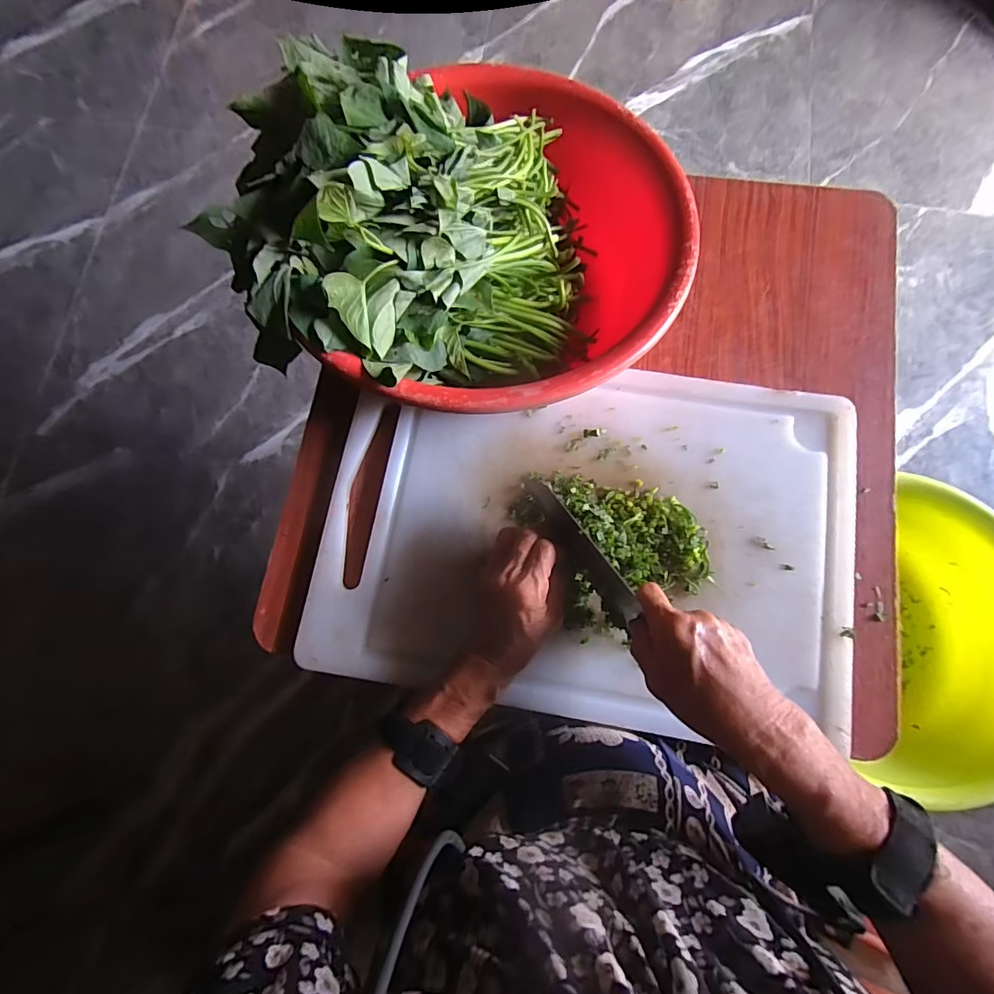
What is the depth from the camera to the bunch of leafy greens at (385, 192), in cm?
37.6
